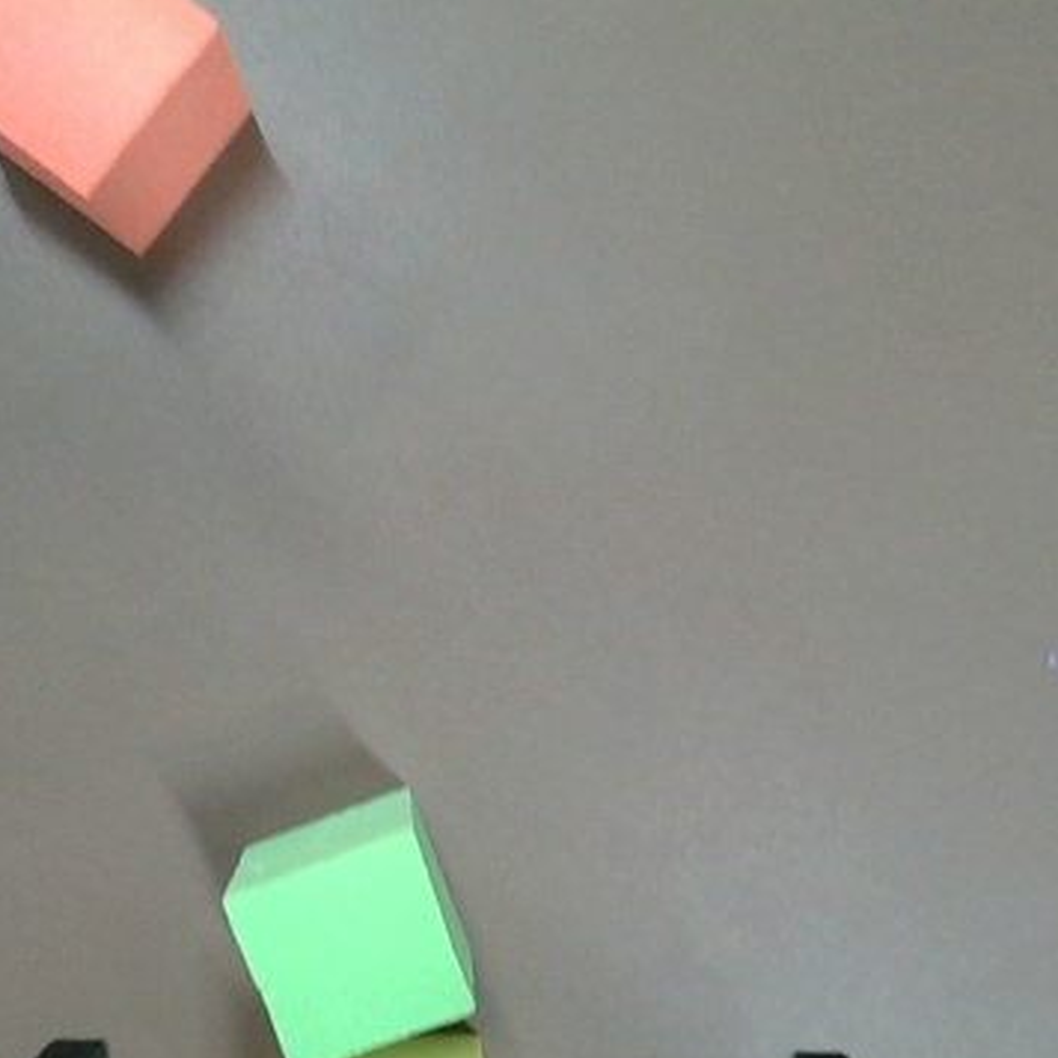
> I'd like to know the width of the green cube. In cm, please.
Approximately 6.2 centimetres
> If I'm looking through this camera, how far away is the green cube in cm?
Approximately 34.0 centimetres
